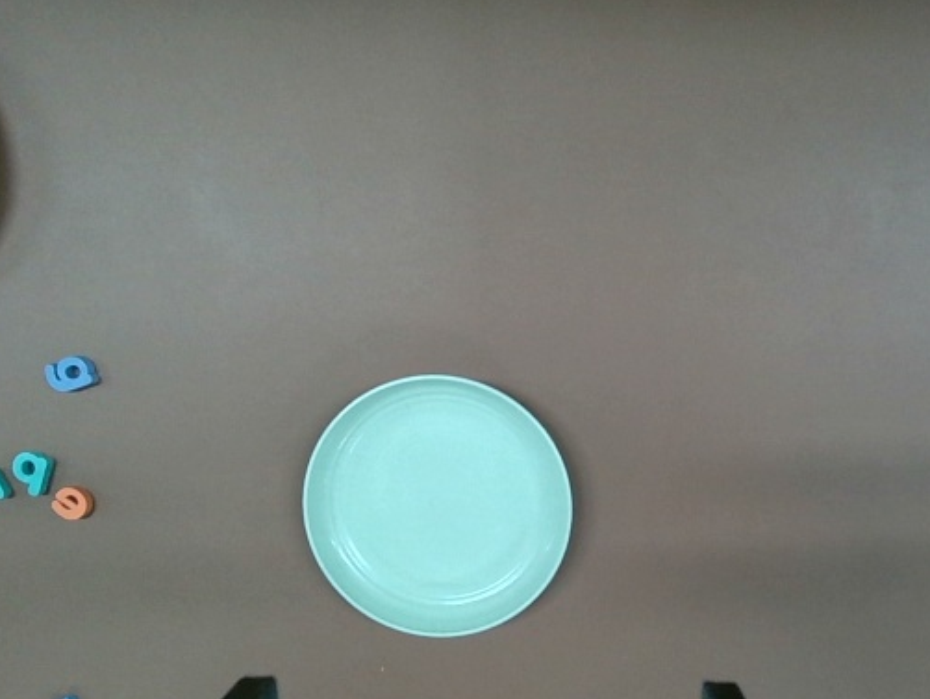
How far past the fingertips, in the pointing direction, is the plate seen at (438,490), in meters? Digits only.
0.38
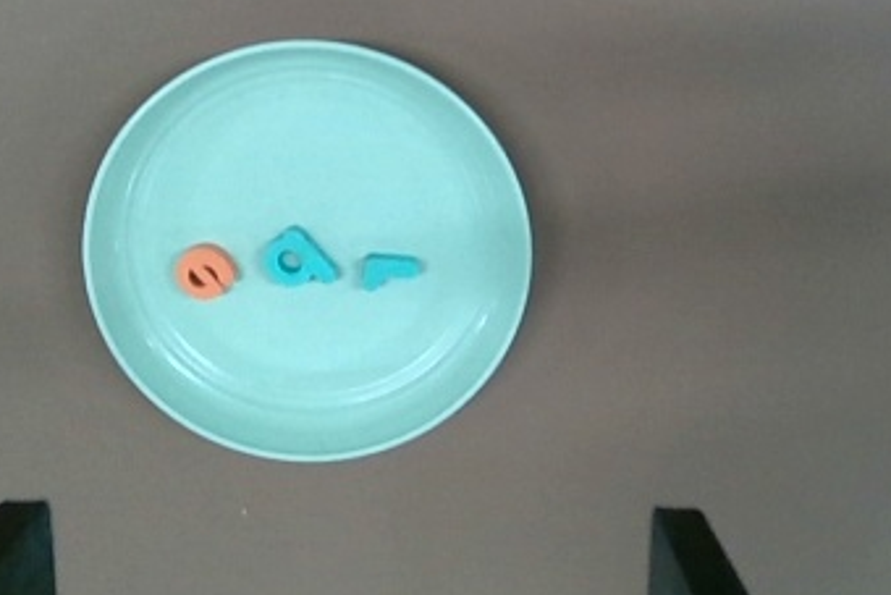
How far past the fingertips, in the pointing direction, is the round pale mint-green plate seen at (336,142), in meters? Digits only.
0.30
